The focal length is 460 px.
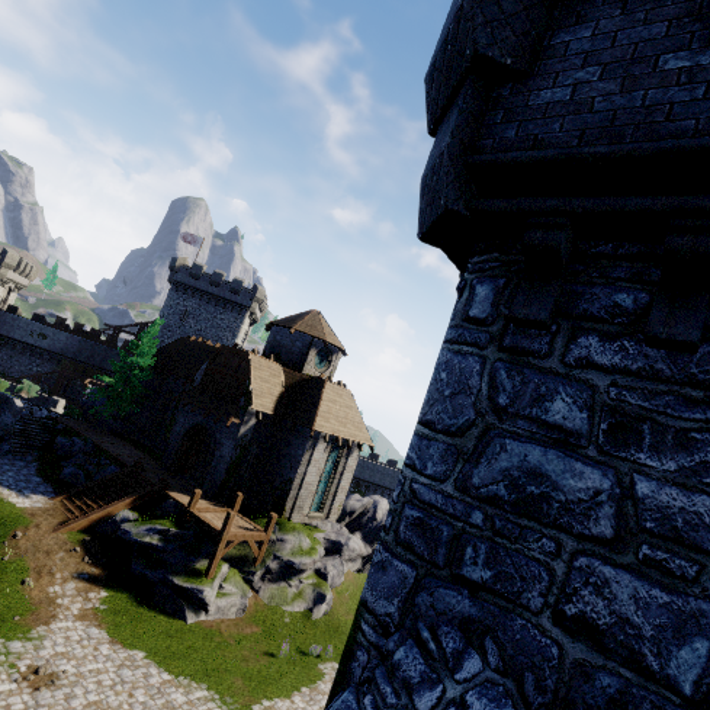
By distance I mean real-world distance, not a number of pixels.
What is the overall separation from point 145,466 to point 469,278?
30378 millimetres

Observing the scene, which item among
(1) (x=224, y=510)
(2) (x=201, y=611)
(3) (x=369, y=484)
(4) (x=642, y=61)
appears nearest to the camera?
(4) (x=642, y=61)

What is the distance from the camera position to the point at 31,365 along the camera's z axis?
5546 centimetres

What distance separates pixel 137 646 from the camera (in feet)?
61.6

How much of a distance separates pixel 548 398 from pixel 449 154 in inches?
91.3

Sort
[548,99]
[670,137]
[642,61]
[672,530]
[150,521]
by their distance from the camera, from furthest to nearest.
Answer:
[150,521], [548,99], [642,61], [670,137], [672,530]

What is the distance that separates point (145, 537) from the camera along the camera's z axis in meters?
22.8

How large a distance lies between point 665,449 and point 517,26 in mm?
3757

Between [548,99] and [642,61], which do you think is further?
[548,99]

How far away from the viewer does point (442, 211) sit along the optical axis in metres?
4.23

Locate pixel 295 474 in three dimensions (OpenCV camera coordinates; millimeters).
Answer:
(-3621, 7306, 28648)

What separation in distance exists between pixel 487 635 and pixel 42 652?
19801 mm

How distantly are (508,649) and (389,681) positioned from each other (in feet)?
3.03

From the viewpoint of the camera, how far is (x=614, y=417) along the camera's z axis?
3.39 meters

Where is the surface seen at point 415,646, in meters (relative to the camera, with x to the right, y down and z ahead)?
(0.47, 2.23, 3.57)

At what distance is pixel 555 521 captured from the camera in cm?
340

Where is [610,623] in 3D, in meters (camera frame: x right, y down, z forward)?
(1.68, 1.76, 3.06)

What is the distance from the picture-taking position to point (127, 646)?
18554mm

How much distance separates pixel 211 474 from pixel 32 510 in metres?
8.90

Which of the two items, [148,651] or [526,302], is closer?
[526,302]

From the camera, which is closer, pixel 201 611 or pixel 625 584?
pixel 625 584

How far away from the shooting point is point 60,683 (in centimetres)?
1560

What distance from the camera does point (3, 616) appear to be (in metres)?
17.8
